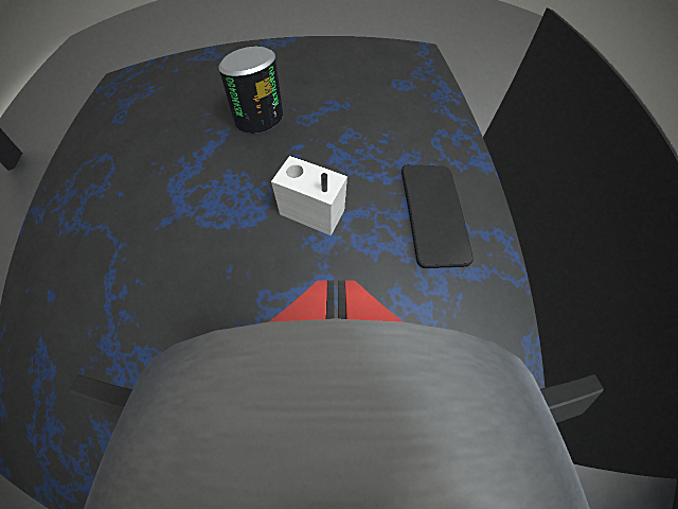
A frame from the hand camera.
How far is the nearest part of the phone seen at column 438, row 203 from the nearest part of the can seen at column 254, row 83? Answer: 0.189 metres.
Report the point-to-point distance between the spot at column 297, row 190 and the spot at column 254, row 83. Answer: 0.163 metres.
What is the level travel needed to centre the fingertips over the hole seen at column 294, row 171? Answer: 0.167 metres.
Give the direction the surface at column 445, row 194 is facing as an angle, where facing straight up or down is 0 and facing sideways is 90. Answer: 0°.
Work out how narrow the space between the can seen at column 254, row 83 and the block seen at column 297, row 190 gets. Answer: 0.115 metres.
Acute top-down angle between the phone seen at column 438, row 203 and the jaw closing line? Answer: 88°.
